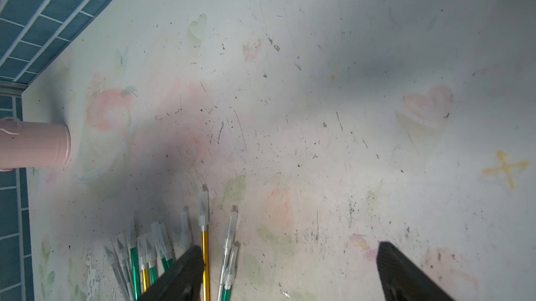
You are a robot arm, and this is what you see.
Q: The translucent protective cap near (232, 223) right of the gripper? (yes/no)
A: no
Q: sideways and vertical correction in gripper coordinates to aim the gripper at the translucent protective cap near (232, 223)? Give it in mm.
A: 68 mm to the left, 115 mm down
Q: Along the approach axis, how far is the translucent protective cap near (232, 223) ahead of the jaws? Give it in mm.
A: about 118 mm
